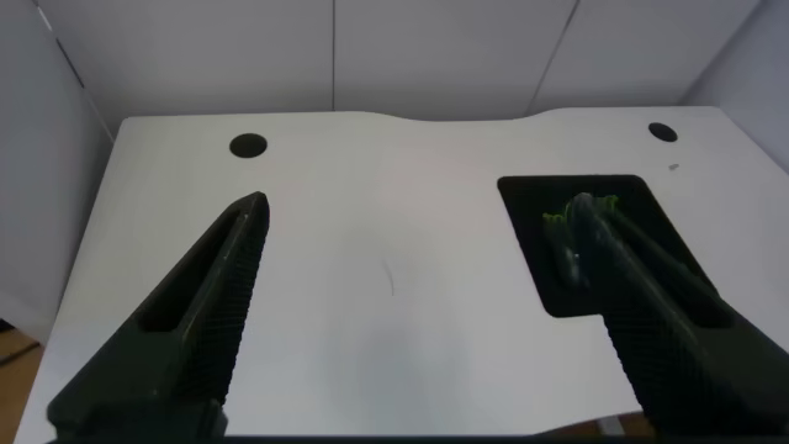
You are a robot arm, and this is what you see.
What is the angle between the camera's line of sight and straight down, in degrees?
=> 38°.
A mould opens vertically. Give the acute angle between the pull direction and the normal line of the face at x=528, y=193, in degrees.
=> 1°.
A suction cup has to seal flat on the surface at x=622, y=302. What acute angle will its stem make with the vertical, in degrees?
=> 81°.
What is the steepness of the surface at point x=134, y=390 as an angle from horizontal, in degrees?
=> 19°.
